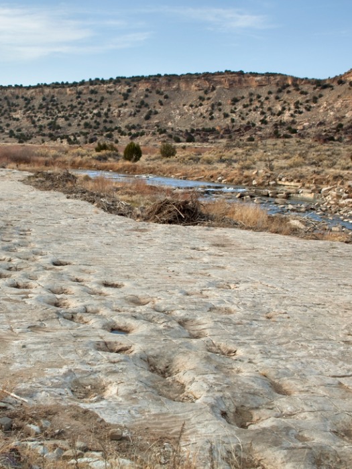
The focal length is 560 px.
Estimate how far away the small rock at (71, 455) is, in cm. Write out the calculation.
Opposite edges: (61, 455), (84, 453)
Real size ≈ 13.6 cm
Size in pixels = √((84 − 61)² + (455 − 453)²) = 23 px
Distance = focal length × real size / size in pixels = 560 × 13.6 / 23 = 331.1 cm
